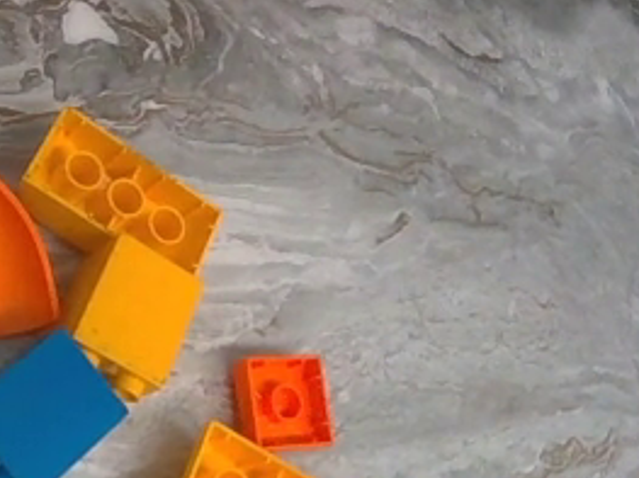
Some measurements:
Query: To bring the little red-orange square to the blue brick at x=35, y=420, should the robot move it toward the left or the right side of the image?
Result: Left.
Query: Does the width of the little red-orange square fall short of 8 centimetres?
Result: Yes.
